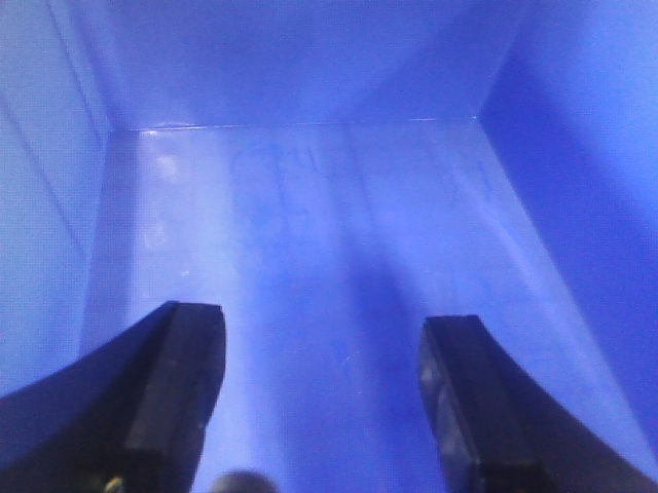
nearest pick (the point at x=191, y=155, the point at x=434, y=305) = The point at x=434, y=305.
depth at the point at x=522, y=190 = 36.6 cm.
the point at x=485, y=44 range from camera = 36.7 cm.
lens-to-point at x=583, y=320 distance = 31.3 cm.
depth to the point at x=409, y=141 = 40.9 cm.
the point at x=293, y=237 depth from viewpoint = 34.3 cm.
